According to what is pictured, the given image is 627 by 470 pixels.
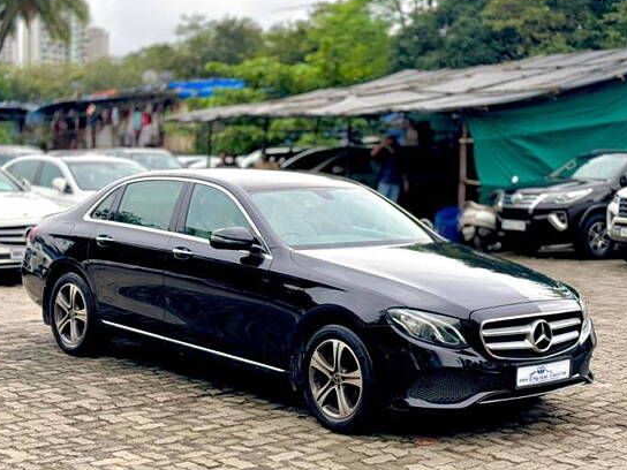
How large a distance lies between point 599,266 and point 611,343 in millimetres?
6428

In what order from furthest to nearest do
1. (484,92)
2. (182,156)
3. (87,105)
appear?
(87,105) > (182,156) > (484,92)

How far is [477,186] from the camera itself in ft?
68.8

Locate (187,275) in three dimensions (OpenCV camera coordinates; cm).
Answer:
(-87, 28, 772)

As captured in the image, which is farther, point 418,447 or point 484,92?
point 484,92

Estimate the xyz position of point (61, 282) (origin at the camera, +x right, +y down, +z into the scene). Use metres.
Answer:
(-2.02, 0.38, 9.00)

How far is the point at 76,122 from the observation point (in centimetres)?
5150

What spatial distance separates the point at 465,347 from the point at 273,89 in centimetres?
2974

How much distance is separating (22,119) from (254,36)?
1870 cm

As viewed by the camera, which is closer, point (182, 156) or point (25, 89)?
point (182, 156)

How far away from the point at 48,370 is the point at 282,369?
2.33 m

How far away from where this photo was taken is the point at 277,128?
33739mm

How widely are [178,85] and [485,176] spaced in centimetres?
2572

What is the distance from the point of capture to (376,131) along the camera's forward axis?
1371 inches

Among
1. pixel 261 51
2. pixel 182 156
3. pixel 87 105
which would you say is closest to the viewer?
pixel 182 156

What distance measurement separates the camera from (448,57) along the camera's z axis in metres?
34.9

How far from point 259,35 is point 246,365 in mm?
64826

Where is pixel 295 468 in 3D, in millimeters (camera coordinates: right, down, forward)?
(-94, 1232, 5908)

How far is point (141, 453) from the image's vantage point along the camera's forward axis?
6.18m

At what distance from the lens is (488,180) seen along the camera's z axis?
19.7 meters

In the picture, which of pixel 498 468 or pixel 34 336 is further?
pixel 34 336

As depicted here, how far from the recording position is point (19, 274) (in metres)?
14.5

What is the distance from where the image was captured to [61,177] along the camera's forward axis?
56.5 ft
